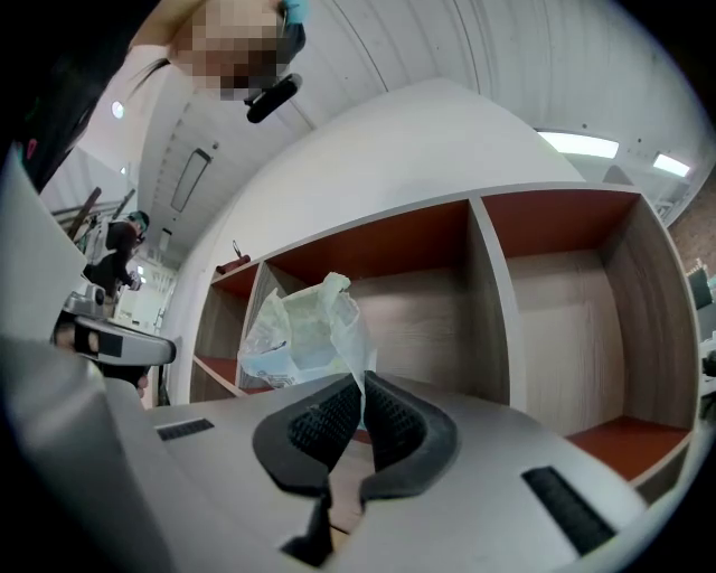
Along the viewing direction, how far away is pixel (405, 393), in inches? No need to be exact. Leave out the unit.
3
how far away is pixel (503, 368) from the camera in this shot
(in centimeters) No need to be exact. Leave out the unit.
9
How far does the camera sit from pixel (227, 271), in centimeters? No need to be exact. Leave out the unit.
34
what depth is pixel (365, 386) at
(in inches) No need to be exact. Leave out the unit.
4
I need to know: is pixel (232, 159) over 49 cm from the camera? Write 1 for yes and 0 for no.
1
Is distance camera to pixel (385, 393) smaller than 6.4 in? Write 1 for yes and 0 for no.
1
